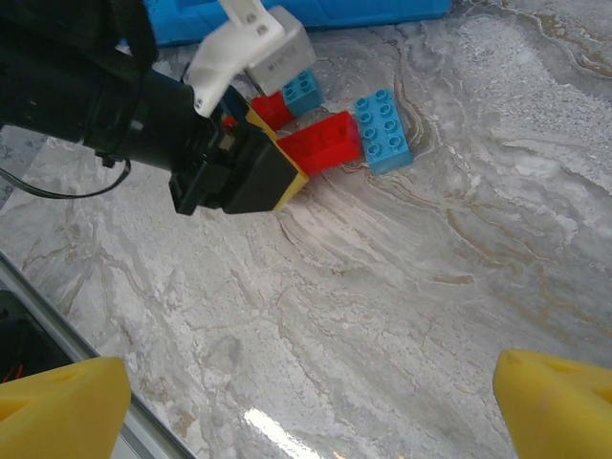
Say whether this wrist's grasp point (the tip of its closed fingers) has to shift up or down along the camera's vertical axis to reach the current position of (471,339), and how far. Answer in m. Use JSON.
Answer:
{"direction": "down", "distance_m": 0.031}

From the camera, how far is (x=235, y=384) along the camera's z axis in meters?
0.284

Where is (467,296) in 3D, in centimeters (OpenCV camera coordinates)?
(10.1, 4.2, 23.4)

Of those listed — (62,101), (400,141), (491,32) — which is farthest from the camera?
(491,32)

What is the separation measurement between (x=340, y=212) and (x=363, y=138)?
61mm

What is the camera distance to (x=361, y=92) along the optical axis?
33.3cm

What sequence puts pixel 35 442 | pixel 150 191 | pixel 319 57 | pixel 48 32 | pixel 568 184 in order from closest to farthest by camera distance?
pixel 35 442 → pixel 48 32 → pixel 568 184 → pixel 319 57 → pixel 150 191

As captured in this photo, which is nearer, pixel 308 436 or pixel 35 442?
pixel 35 442

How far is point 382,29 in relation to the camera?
13.81 inches

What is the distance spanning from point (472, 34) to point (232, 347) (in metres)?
0.320

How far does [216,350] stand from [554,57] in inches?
13.26

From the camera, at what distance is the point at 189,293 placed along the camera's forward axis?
1.108 ft

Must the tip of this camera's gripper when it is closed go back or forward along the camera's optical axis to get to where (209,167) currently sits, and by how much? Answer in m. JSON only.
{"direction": "forward", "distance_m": 0.125}

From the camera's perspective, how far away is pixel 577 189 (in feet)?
0.747

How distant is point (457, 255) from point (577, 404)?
7.33 inches

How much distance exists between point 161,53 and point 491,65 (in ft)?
1.446

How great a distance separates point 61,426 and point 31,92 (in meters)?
0.170

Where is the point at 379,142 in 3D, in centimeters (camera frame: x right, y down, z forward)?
(5.4, -6.7, 28.3)

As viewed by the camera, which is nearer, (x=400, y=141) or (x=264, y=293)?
(x=400, y=141)

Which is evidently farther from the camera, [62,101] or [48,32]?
[62,101]

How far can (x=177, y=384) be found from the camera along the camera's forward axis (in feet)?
1.010

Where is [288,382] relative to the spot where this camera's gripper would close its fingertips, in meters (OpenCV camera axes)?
(-0.015, 0.074, 0.173)

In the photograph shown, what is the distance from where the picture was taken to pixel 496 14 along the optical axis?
300 mm

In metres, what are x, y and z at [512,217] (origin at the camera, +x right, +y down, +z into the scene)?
(0.132, -0.008, 0.239)

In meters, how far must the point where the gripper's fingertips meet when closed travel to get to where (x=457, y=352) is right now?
0.164

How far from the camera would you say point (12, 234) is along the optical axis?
52.4 centimetres

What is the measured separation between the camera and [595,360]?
195 mm
